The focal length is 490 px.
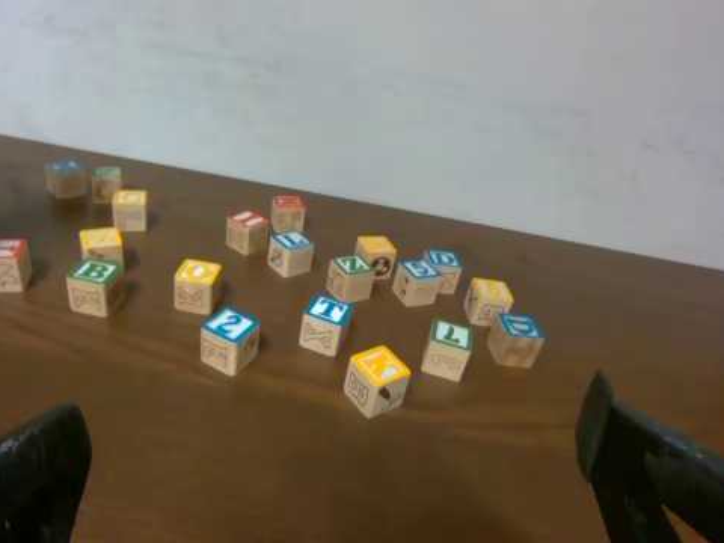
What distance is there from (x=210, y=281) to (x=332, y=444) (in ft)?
0.501

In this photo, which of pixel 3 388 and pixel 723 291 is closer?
pixel 3 388

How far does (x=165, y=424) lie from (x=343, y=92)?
410 mm

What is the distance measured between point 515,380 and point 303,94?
38.3 cm

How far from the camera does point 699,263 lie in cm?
62.5

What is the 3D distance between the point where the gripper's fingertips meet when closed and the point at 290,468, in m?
0.201

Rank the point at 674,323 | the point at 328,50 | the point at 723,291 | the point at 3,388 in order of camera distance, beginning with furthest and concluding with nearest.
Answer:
the point at 723,291 > the point at 328,50 > the point at 674,323 > the point at 3,388

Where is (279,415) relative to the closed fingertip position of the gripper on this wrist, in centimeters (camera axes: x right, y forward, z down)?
(-4.6, 21.2, 5.7)

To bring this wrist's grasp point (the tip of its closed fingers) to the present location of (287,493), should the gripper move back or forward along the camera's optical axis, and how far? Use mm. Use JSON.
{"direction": "forward", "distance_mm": 168}

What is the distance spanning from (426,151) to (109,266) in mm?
373

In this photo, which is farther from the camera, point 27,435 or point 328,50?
point 328,50

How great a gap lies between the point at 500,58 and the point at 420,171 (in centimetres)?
14.6

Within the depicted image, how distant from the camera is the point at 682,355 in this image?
44.9cm

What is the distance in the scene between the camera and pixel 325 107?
0.563 meters

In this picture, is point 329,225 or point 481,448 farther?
point 329,225

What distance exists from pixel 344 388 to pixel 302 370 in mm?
35

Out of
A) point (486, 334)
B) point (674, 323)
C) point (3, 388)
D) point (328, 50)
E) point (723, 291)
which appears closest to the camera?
point (3, 388)

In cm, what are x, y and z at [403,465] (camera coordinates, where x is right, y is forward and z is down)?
(2.4, 29.3, 11.5)

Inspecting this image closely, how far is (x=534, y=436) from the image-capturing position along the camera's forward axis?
0.333 metres

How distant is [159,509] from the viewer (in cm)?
24.1

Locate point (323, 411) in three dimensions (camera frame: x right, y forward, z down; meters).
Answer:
(-0.025, 0.317, 0.091)

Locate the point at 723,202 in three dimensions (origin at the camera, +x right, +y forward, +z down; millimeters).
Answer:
(413, 586, -79)

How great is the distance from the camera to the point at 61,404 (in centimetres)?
28.1

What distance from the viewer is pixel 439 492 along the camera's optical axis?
28.3 cm

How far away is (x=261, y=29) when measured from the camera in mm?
527

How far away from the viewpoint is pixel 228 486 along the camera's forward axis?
0.850ft

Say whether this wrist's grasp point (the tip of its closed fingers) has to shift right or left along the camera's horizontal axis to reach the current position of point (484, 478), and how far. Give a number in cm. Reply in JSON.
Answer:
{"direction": "right", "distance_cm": 7.9}
